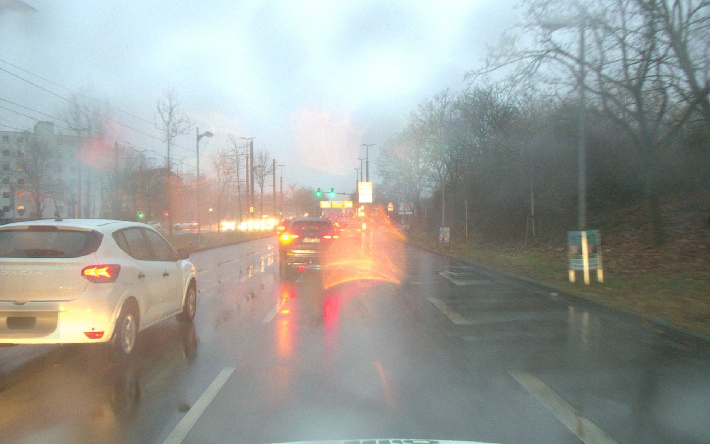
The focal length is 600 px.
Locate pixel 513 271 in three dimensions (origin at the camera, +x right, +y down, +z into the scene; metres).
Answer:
(4.58, 1.50, 17.89)

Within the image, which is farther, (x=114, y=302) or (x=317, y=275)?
(x=317, y=275)

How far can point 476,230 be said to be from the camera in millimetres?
41328

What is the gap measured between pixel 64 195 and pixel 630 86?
1738 cm

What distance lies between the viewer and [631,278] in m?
14.5

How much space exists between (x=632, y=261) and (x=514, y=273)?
329cm

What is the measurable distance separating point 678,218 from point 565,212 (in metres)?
5.95

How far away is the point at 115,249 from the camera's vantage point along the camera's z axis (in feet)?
19.4

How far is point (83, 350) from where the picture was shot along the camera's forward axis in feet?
17.5

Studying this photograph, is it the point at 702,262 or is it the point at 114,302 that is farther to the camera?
the point at 702,262

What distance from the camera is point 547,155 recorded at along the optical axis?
111 feet

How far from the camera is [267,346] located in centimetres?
721

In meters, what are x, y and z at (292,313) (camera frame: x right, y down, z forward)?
(-1.91, 2.55, 16.70)

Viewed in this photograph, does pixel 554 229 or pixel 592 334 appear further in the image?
pixel 554 229

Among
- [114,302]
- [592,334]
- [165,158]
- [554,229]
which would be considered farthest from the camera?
[165,158]

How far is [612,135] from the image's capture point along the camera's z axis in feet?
87.7

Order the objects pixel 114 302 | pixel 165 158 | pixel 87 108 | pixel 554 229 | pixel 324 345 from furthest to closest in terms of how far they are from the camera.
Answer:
1. pixel 165 158
2. pixel 554 229
3. pixel 87 108
4. pixel 324 345
5. pixel 114 302

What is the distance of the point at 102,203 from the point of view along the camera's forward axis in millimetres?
5724

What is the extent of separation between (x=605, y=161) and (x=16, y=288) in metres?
24.4

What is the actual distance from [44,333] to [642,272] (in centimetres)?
1437

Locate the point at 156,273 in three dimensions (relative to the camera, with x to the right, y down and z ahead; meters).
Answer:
(-2.49, 0.64, 7.27)

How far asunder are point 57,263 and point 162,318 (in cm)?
221

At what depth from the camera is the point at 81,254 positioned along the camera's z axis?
5603mm
